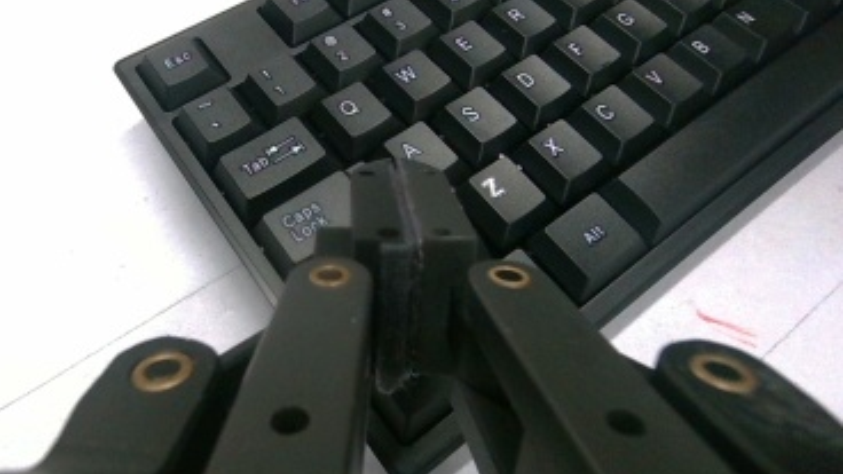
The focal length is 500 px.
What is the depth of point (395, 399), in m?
0.09
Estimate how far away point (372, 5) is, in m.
0.14
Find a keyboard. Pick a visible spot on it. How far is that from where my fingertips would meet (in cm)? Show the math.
Where the fingertips would meet: pixel (379, 227), depth ~ 10.8 cm
Keyboard: pixel (612, 99), depth ~ 12.3 cm
Ahead = object depth - fingertip depth = 12.3 - 10.8 = 1.5 cm
Right of the fingertips ~ 5.9 cm
Down from the fingertips ~ -3.3 cm
Straight-line distance = sqrt(ahead**2 + right**2 + down**2) = sqrt(1.5**2 + 5.9**2 + (-3.3)**2) = 6.9 cm
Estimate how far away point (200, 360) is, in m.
0.06
